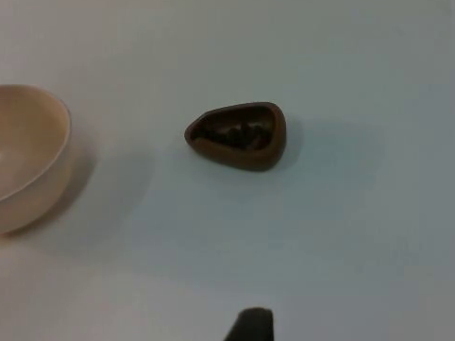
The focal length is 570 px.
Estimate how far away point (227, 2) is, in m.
0.71
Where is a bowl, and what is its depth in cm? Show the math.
Pixel: (32, 118)
Edges: (33, 87), (33, 220)
Apparent span = 220 − 87 = 133 px
True span ≈ 12.0 cm
Depth = focal length × true span ÷ apparent span = 570 × 12.0 ÷ 133 = 51.4 cm
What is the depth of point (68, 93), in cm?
61.4
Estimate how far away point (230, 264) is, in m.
0.47
